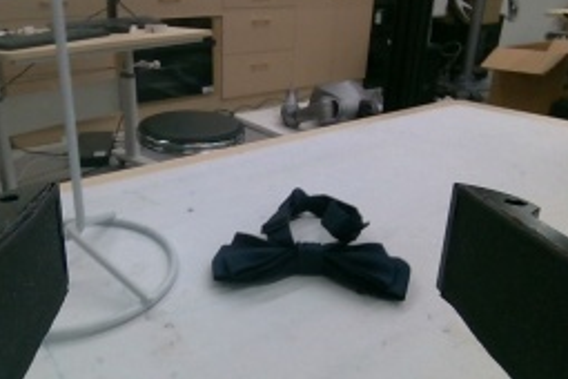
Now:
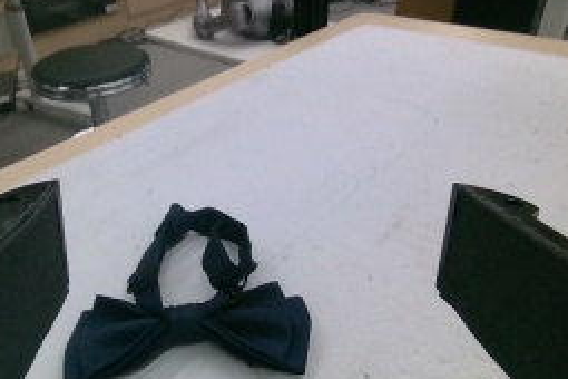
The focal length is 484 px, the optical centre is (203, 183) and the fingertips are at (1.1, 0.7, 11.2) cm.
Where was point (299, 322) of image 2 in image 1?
[401, 266]
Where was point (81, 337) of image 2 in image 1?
[227, 253]
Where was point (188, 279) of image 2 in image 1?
[309, 235]
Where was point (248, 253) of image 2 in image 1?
[359, 220]
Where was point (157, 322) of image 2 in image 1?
[286, 250]
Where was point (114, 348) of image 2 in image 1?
[253, 259]
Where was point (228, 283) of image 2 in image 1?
[344, 234]
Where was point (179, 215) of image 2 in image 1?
[300, 197]
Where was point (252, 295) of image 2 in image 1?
[362, 247]
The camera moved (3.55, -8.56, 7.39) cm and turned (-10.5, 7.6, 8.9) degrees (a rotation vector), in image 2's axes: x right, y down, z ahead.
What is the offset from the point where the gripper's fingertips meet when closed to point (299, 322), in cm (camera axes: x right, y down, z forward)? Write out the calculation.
Match in image 1: (401, 266)
Lens distortion: small
With the camera's turn undone = (401, 266) rotated by (10.5, -7.6, -8.9) degrees = (331, 150)
Disparity in y = 150 - 322 = -172 px
Pixels from centre = 150 - 183 = -33 px
Depth = (focal length × move down - pixels from centre × move ahead) / disparity = (484 × (-8.56) - (-33) × 7.39) / (-172) = (-4143.04 - (-243.87)) / (-172) = -3899.17 / (-172) = 22.7 cm
Right of the camera = (x - centre x) × depth / focal length = (299 - 203) × 22.7 / 484 = 4.5 cm
Down from the camera = (y - centre y) × depth / focal length = (322 - 183) × 22.7 / 484 = 6.5 cm
Offset = (right, down, depth) - fingertips = (4.5, 6.5, 22.7) - (1.1, 0.7, 11.2) = (3.4, 5.8, 11.5) cm
Between the fingers? no
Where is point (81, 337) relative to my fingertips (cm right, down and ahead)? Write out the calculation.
Match in image 1: (227, 253)
Lens distortion: small
With the camera's turn undone = (227, 253) rotated by (10.5, -7.6, -8.9) degrees = (166, 165)
Disparity in y = 165 - 337 = -172 px
Pixels from centre = 165 - 183 = -18 px
Depth = (focal length × move down - pixels from centre × move ahead) / disparity = (484 × (-8.56) - (-18) × 7.39) / (-172) = (-4143.04 - (-133.02)) / (-172) = -4010.02 / (-172) = 23.3 cm
Right of the camera = (x - centre x) × depth / focal length = (81 - 203) × 23.3 / 484 = -5.9 cm
Down from the camera = (y - centre y) × depth / focal length = (337 - 183) × 23.3 / 484 = 7.4 cm
Offset = (right, down, depth) - fingertips = (-5.9, 7.4, 23.3) - (1.1, 0.7, 11.2) = (-7.0, 6.7, 12.1) cm
Between the fingers? no
